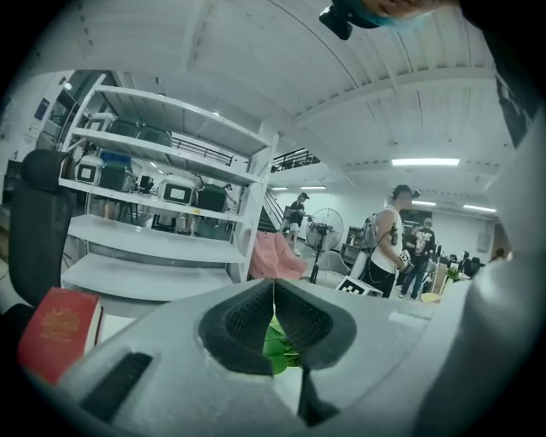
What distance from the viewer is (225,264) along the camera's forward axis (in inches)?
69.71

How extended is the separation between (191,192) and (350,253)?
4.857 meters

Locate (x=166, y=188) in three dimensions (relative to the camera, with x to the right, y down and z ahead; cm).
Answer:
(-91.6, -23.4, 90.1)

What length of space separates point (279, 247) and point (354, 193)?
3.846 m

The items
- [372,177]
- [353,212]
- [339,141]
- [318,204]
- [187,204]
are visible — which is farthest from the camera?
[318,204]

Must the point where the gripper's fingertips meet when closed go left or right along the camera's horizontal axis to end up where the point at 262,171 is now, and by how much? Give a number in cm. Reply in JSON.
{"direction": "left", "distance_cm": 13.7}

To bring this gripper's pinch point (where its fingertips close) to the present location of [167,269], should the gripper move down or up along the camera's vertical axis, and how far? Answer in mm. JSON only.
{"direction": "down", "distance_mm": 625}

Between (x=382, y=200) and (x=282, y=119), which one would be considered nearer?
(x=282, y=119)

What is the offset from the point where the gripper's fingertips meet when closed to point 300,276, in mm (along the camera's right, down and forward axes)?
(344, 741, 1457)

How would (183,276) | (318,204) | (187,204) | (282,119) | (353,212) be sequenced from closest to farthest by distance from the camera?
(187,204) → (183,276) → (282,119) → (353,212) → (318,204)

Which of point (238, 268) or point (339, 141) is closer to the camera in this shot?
point (238, 268)

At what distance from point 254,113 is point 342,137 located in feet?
5.771

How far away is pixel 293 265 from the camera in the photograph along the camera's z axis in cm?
170.3

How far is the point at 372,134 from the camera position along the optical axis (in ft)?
5.740

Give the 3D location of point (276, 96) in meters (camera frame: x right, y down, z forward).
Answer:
(0.048, -1.888, 1.591)

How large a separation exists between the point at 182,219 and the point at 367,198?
215.56 inches

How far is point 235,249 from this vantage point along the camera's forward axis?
1.504 metres

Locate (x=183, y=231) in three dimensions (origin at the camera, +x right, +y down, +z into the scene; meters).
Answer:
(-2.041, 0.371, 2.559)

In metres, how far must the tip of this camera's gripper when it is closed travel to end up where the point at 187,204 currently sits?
1.226

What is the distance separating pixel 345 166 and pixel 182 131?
12.358 ft

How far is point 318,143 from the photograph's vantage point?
8.282 feet

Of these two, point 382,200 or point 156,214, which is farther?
point 382,200

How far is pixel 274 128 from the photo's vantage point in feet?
6.305

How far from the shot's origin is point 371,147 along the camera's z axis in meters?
2.105

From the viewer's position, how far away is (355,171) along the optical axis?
9.832ft

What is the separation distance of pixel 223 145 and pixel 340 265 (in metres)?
2.275

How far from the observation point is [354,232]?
4.114 m
